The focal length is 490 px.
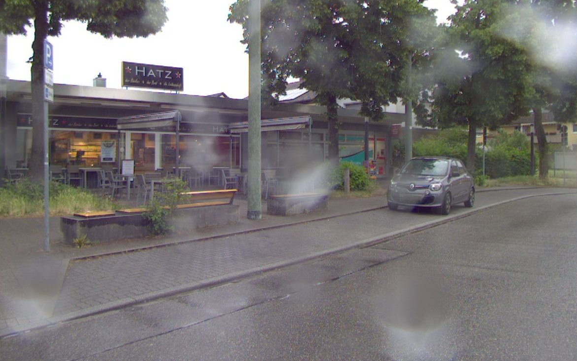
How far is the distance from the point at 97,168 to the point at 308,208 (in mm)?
10788

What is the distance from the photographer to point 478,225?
1162 centimetres

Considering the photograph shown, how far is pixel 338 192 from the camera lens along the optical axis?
58.0 feet

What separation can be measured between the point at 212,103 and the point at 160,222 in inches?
535

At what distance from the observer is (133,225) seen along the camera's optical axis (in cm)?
862

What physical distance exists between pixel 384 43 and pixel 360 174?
506cm

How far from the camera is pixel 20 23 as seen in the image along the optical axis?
1043 cm

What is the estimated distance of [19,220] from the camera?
9.73 m

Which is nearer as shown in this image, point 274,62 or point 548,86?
point 274,62

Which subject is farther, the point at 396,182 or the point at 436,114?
the point at 436,114

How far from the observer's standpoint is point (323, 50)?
19.9 metres

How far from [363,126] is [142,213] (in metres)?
17.6

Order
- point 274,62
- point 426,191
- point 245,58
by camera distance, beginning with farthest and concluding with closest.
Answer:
point 274,62
point 426,191
point 245,58

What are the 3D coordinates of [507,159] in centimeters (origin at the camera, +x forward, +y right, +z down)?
(3765, 1566, -156)

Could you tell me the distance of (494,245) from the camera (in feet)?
29.5

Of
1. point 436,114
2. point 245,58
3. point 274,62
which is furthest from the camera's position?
point 436,114

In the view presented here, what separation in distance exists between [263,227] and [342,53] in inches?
425

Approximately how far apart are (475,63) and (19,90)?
2051cm

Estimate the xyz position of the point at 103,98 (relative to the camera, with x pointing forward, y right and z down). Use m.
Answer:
(18.33, -7.32, -3.12)

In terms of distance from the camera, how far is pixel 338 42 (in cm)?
1975

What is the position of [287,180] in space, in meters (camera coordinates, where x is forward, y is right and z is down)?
(17.27, -0.07, 0.00)

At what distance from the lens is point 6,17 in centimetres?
1035

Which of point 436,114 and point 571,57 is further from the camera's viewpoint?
point 571,57
